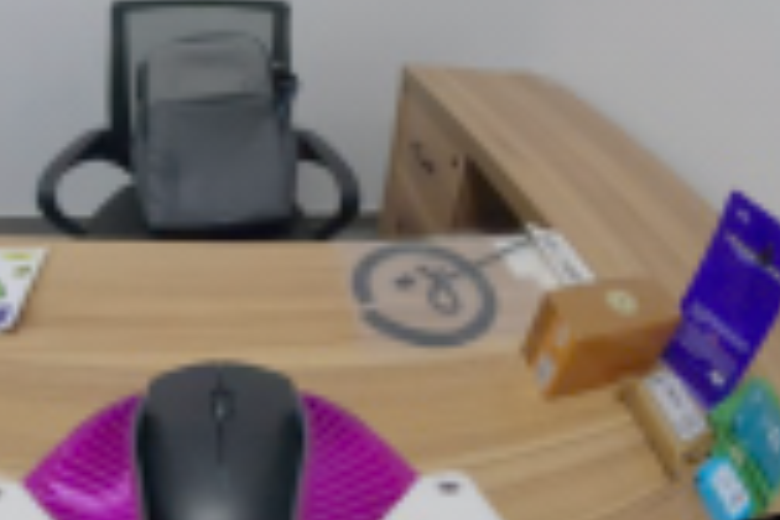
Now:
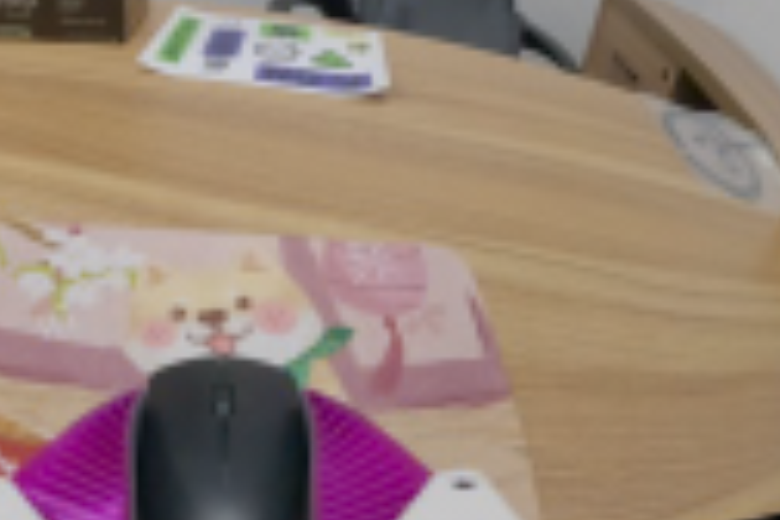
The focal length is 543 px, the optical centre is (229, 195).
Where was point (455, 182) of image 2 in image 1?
[40, 410]
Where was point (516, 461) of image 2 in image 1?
out of view
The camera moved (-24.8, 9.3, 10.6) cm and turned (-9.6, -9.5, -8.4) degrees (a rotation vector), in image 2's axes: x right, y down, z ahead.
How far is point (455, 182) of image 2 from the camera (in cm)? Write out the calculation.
Same point in image 1: (40, 410)
Lens distortion: too large to triangulate
Depth: about 33.1 cm
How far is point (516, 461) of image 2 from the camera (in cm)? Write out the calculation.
Same point in image 1: out of view, so can't triangulate
Depth: about 18.2 cm
